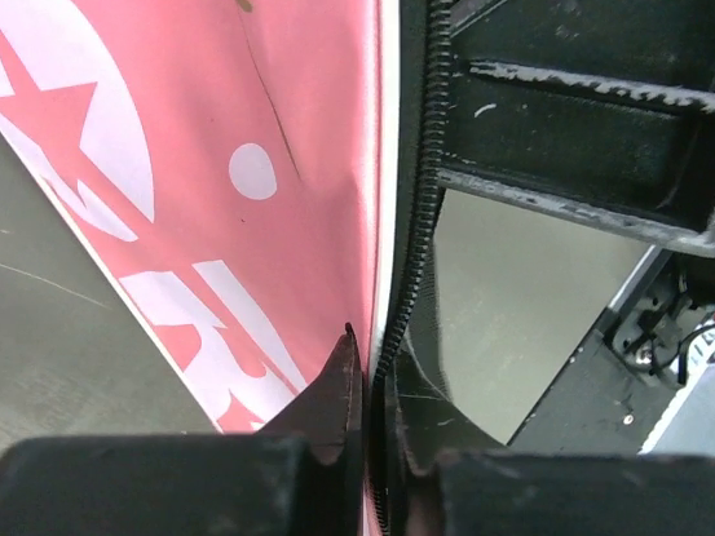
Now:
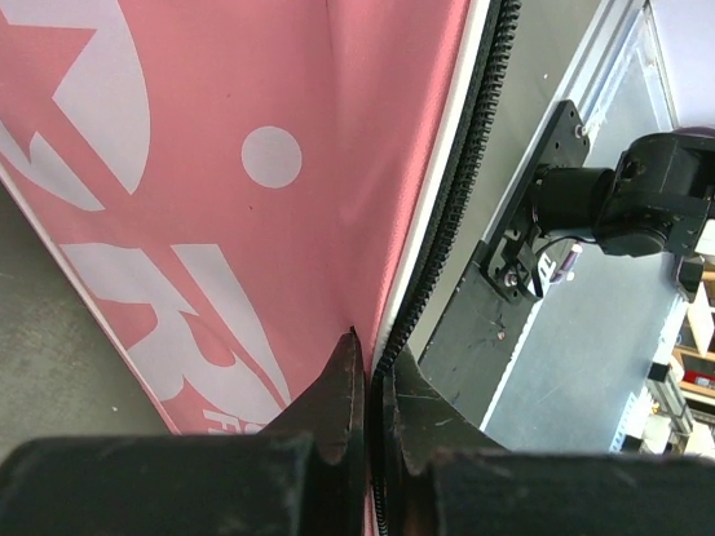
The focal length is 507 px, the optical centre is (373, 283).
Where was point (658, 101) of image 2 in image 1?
out of view
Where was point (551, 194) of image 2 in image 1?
[704, 262]
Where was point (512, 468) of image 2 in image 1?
on the gripper
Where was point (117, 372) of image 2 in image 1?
[189, 400]
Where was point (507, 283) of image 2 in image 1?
[639, 359]
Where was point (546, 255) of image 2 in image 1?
[705, 334]
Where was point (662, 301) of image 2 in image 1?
out of view
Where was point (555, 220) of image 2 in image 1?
[711, 292]
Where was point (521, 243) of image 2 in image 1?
[661, 314]
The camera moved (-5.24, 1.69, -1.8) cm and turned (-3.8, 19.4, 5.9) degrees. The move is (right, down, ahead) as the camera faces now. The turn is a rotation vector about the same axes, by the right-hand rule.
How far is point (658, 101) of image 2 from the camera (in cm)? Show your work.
Match in image 1: out of view, so can't triangulate
Depth by eye ≈ 64.8 cm
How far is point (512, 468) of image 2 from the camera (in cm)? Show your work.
Match in image 1: it moves with the camera, so can't triangulate
Depth by eye ≈ 3.2 cm
